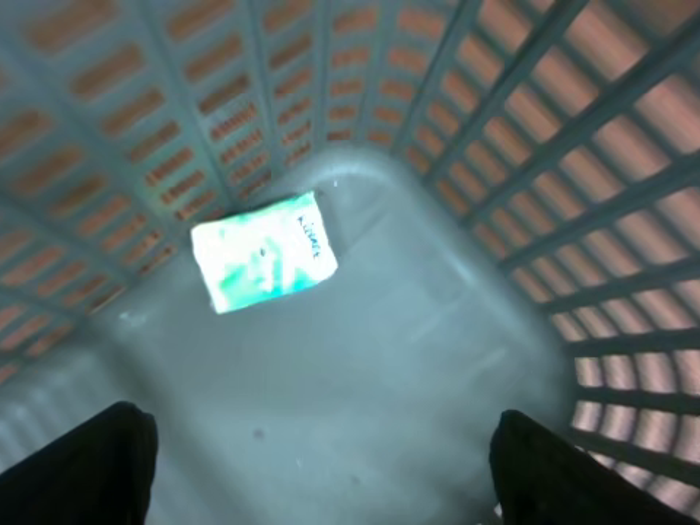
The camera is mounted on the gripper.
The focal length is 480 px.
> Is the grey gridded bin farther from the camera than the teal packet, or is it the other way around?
teal packet
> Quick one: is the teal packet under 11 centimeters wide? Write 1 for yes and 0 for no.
1
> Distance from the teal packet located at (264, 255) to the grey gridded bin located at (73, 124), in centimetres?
13.1
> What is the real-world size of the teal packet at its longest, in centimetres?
7.4
